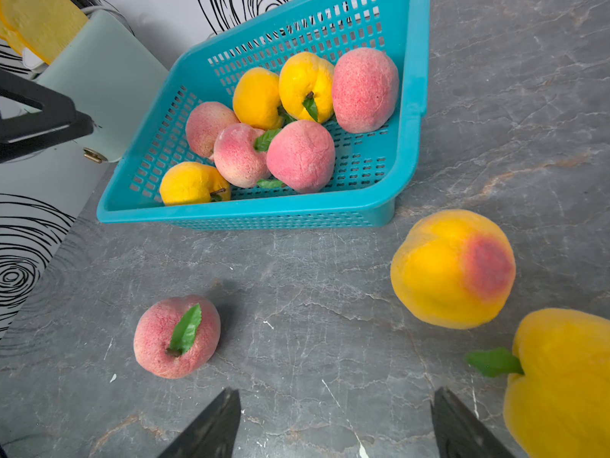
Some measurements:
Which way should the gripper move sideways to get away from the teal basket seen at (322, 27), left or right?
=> right
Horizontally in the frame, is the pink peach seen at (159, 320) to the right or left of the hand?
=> left
